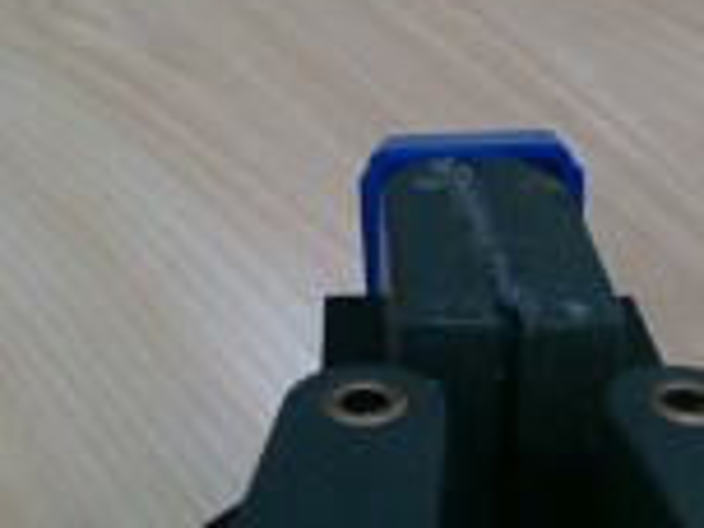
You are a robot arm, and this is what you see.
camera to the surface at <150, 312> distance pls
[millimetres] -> 253 millimetres
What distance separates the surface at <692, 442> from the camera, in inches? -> 2.7 inches
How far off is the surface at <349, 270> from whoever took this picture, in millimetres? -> 256 millimetres
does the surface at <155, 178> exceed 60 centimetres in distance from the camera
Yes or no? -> no
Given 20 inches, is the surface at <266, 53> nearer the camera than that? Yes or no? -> yes
